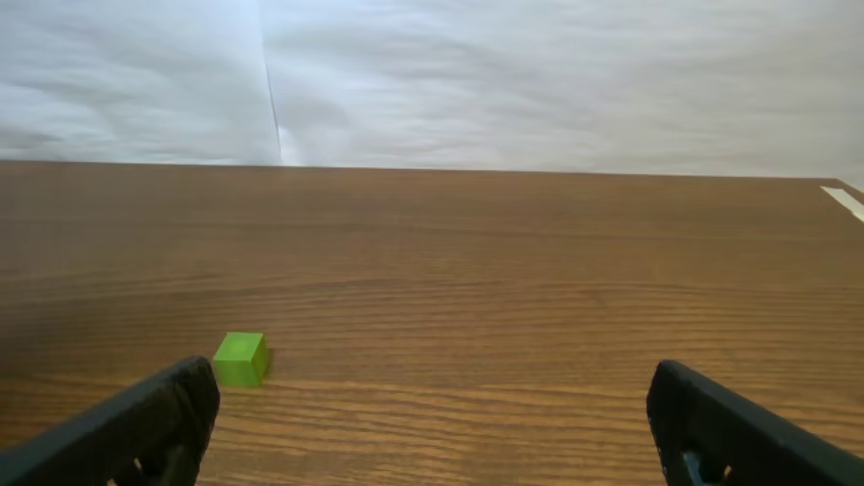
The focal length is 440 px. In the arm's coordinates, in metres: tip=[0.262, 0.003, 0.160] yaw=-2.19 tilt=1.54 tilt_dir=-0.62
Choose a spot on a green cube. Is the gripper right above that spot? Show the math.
Green cube: pixel (242, 358)
Going straight down, the gripper lands: below the picture
Offset right in the picture ≈ -0.130 m
Offset up in the picture ≈ 0.151 m
Picture right, in the arm's axes = (cos(yaw), sin(yaw)) = (cos(-2.19), sin(-2.19)) = (-0.580, -0.814)
Picture up, in the arm's axes = (-sin(yaw), cos(yaw)) = (0.814, -0.580)
Move = offset right × picture right + offset up × picture up = -0.130 × (-0.580, -0.814) + 0.151 × (0.814, -0.580) = (0.198, 0.018) m
New position = tip + move = (0.262, 0.003) + (0.198, 0.018) = (0.460, 0.021) m
Distance to move = √(0.198² + 0.018²) = 0.199 m
Lined up (within 0.02 m)? 0.199 ≥ 0.02, so no
